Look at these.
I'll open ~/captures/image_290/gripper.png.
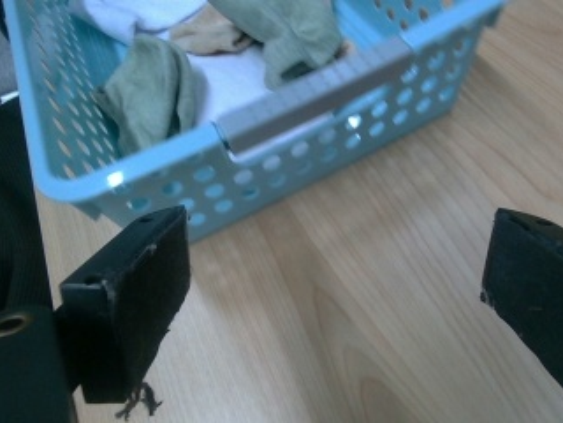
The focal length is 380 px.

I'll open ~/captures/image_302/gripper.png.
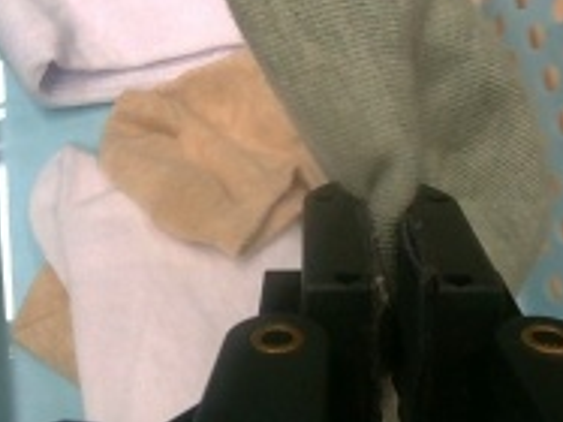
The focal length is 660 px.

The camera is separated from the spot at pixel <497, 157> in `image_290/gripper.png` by 20.6cm.
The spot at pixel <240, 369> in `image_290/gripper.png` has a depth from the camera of 17.5cm.
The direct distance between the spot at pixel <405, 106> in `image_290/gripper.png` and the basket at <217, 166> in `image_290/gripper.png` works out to 10.2cm.
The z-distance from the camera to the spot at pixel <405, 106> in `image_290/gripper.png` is 19.4cm.
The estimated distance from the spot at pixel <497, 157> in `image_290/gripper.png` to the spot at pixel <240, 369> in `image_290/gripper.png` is 17.4cm.
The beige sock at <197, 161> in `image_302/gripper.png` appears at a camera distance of 21.4cm.
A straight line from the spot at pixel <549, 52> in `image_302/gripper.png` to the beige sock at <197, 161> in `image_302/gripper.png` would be 11.5cm long.
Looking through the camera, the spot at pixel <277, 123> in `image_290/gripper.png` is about 14.1cm away.
